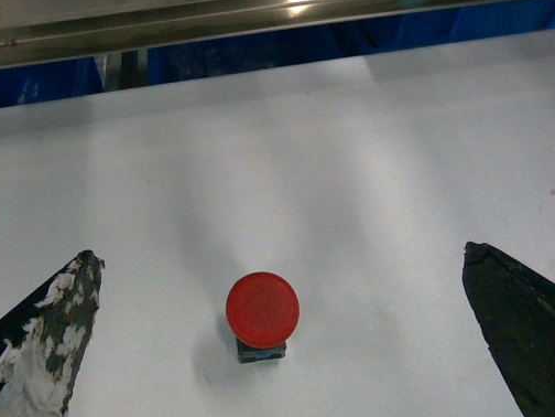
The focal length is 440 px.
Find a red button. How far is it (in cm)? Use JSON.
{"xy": [262, 312], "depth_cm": 22.6}
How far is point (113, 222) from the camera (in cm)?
34.0
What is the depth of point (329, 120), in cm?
39.0
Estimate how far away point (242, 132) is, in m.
0.385
